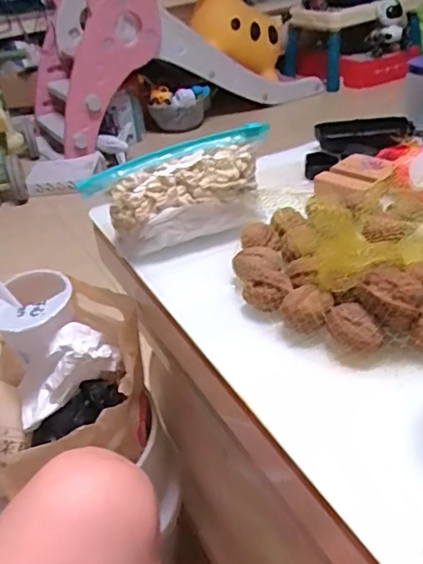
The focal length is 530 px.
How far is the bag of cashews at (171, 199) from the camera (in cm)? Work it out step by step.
Endpoints: (75, 186), (268, 125)
Actual size ≈ 18.9 cm
Size in the image = √((268 − 75)² + (186 − 125)²) = 202 px
Depth = focal length × actual size / size in the image = 530 × 18.9 / 202 = 49.6 cm
